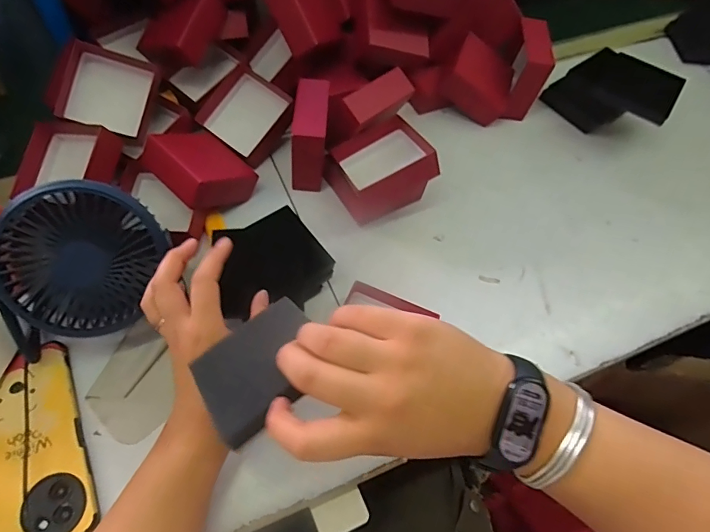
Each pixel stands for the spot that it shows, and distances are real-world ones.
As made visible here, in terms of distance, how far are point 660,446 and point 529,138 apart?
0.46 metres

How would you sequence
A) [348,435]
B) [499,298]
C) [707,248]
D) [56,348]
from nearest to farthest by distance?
[348,435]
[56,348]
[499,298]
[707,248]

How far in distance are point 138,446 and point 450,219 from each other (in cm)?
39.3

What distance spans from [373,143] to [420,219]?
0.335 feet

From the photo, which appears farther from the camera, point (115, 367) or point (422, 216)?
point (422, 216)

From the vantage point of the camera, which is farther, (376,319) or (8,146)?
(8,146)

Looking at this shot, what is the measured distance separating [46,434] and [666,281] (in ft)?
2.08

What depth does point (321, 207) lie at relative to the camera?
0.52 metres

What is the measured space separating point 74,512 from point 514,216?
518 millimetres

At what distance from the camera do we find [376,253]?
19.35 inches

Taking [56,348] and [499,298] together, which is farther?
[499,298]

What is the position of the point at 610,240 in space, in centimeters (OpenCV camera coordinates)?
(29.2, -3.0, 54.0)

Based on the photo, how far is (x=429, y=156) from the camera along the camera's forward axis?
45.5 cm

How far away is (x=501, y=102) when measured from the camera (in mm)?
584

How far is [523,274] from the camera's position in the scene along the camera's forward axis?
502 mm

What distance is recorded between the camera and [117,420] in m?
0.38

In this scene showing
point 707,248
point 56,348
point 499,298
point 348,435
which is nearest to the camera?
point 348,435

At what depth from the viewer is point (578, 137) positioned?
61.8 centimetres

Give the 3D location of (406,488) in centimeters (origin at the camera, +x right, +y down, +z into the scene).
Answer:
(5.6, 24.6, 50.2)

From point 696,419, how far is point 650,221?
1.276 ft

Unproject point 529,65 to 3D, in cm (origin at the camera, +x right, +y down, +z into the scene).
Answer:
(20.7, -24.0, 55.4)

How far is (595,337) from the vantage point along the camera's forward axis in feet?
1.54

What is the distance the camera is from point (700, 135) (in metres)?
0.62
